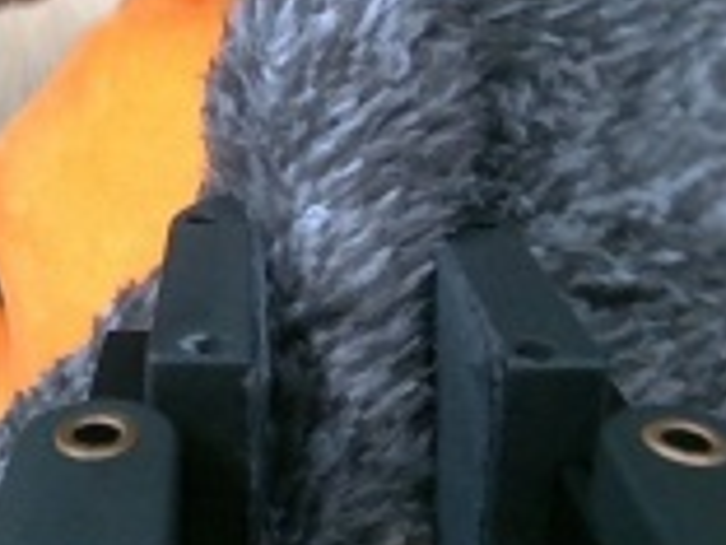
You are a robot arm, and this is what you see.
Find the depth of pixel (328, 132). No need to be exact. Don't use digits. Answer: nine centimetres
how far past pixel (239, 528) is pixel (705, 6), depth-wise
No need to be exact. Don't use digits. Answer: two centimetres
Pixel (332, 402) — depth? No need to be exact. Don't use digits. Answer: nine centimetres
Work out which of pixel (127, 347) and pixel (58, 6) is closer to the camera. Answer: pixel (127, 347)
Could you estimate how far pixel (360, 100) is from the camera? No need to be exact. Don't use digits. Answer: nine centimetres
